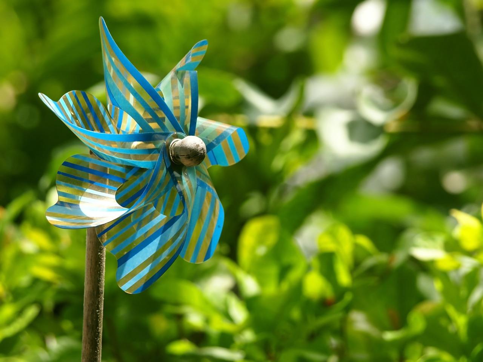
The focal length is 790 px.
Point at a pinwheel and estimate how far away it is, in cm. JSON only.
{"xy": [145, 166], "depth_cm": 61.5}
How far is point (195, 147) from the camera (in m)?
0.609
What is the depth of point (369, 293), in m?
0.779
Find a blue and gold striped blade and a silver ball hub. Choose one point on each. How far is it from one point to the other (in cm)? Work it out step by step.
Blue and gold striped blade: pixel (152, 232), depth ~ 63.3 cm
Silver ball hub: pixel (187, 151), depth ~ 60.7 cm
Offset across the image ~ 7.1 cm
Depth offset = 63.3 - 60.7 = 2.6 cm
Distance = sqrt(offset across the image**2 + depth offset**2) = sqrt(7.1**2 + 2.6**2) = 7.6 cm
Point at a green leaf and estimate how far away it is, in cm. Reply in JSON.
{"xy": [257, 240], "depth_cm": 82.8}
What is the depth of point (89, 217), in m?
0.586
